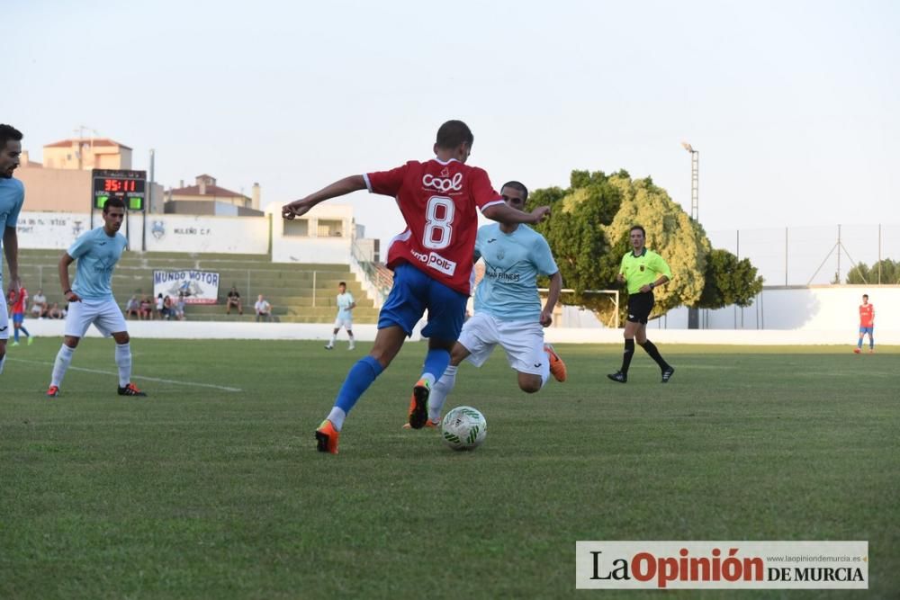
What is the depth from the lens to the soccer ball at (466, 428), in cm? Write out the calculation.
Opposite edges: (440, 428), (487, 428)
True span across the line of sight ≈ 30.1 cm
Span in the image = 487 - 440 = 47 px
Focal length ≈ 1130 px
Depth = focal length · true span / span in the image = 1130 · 30.1 / 47 = 723.7 cm
